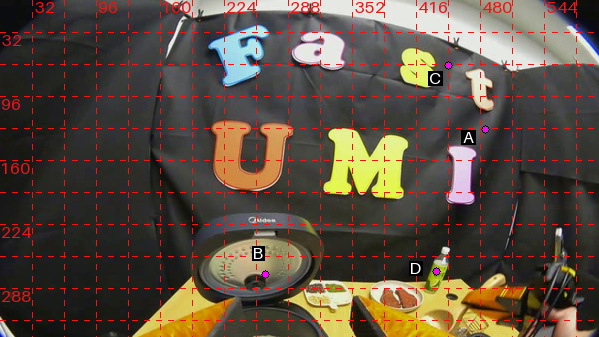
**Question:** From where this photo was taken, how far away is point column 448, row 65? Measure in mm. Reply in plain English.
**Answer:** Around 895 millimeters.

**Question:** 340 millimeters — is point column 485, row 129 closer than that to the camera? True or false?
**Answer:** False.

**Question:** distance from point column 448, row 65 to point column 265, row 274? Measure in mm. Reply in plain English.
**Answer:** Around 1265 millimeters.

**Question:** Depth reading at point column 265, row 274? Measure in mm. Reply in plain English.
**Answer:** Somewhere near 387 millimeters.

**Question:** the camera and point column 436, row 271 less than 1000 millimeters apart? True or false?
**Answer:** True.

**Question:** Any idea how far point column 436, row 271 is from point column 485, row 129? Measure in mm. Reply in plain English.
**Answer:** The distance is about 762 millimeters.

